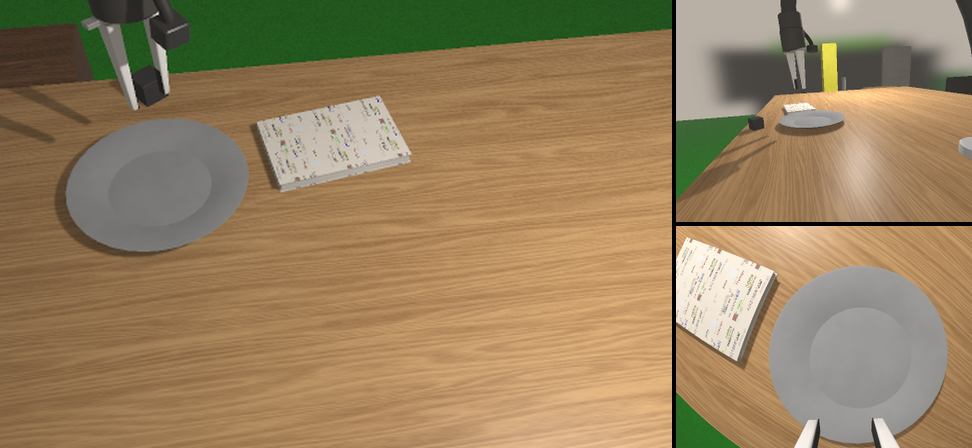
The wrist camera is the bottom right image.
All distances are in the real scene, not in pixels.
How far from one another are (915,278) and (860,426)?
20.7 cm

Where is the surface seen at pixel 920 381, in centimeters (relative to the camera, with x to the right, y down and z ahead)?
(12.3, 5.8, 22.0)

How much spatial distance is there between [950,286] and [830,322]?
174mm

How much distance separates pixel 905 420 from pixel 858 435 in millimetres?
66

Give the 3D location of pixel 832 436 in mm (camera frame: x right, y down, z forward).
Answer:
(9, 129, 226)

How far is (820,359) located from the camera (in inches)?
9.14

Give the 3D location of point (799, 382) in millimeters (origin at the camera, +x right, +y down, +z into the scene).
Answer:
(-30, 55, 230)

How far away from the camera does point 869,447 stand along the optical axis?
0.242 meters

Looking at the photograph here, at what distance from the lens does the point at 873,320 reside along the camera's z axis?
0.737 ft

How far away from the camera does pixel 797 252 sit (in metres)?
0.228

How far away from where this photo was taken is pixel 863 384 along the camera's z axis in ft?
0.758

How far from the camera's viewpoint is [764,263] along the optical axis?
232 mm

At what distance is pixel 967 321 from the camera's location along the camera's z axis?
8.65 inches

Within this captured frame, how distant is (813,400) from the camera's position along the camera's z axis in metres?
0.231

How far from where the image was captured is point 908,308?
8.43 inches

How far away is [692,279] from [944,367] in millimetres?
367
